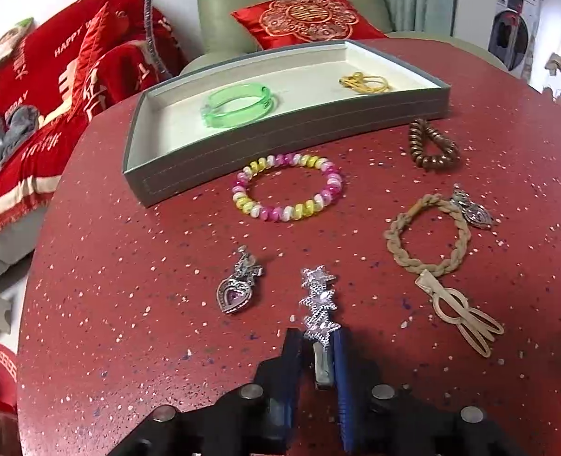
From the camera, how far is the silver heart pendant at (238, 291)? A rough figure will do. Don't use digits.
=> fourteen centimetres
In terms of distance to the camera, which is greater: the surface at (518, 222) or the surface at (461, 63)?
=> the surface at (461, 63)
Work out how far the grey tray at (270, 140) is from the camera's viewpoint. A rough figure will do. Don't use digits.
=> twenty-one centimetres
what is distance between the red speckled table at (130, 317) and the surface at (337, 290)
A rough figure will do. Don't use digits.
=> twelve centimetres
how far apart the silver star hair clip at (318, 305) and the surface at (471, 372)
A rough figure will do. Don't use digits.
=> eight centimetres
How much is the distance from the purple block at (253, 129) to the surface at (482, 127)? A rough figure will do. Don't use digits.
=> not in view
